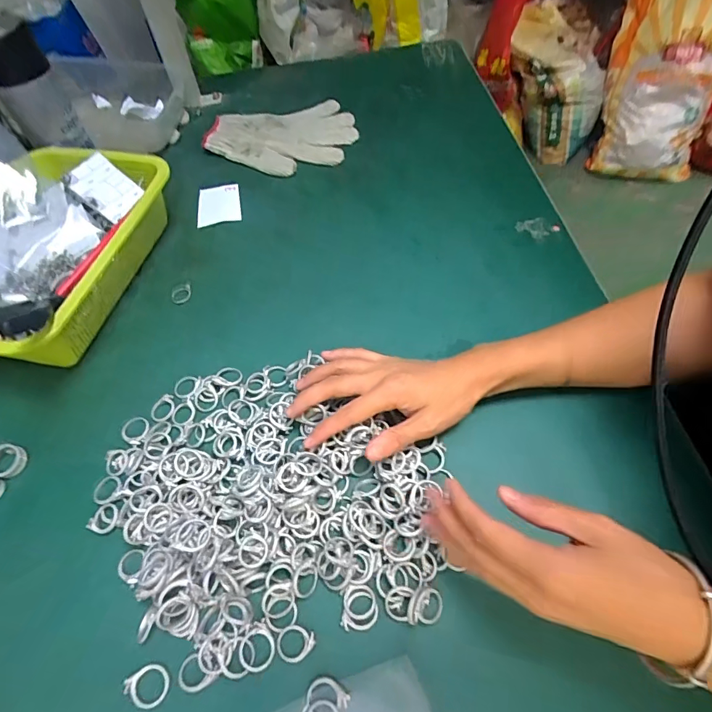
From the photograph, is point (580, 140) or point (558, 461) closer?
point (558, 461)

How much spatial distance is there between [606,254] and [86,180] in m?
1.758

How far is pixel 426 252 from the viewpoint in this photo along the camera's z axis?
490 mm

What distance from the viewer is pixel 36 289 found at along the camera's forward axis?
1.461 feet

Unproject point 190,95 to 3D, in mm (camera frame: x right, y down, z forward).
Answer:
(-260, -410, 699)

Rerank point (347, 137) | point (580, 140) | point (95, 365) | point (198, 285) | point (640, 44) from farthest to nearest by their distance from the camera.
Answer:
point (580, 140) → point (640, 44) → point (347, 137) → point (198, 285) → point (95, 365)

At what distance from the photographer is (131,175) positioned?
0.494 m

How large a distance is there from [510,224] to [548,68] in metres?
1.466

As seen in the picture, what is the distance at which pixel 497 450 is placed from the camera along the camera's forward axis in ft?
1.246

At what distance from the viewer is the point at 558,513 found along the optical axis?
0.250 m

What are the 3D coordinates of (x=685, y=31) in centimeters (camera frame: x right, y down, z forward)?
(98.3, -97.0, 132.5)

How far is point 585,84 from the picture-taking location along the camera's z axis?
5.208ft

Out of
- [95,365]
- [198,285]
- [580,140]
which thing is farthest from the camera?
[580,140]

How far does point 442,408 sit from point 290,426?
128mm

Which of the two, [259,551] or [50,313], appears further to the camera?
[50,313]

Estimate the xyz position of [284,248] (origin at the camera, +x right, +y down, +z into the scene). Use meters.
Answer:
(-0.082, -0.124, 0.512)

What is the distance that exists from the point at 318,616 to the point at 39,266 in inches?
16.76

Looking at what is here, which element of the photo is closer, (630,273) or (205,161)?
(205,161)

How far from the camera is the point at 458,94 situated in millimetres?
697

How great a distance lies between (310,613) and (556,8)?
6.835 ft

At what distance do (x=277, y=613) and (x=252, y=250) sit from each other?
14.57 inches

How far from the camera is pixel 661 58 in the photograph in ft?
4.481

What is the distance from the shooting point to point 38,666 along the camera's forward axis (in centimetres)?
30.6
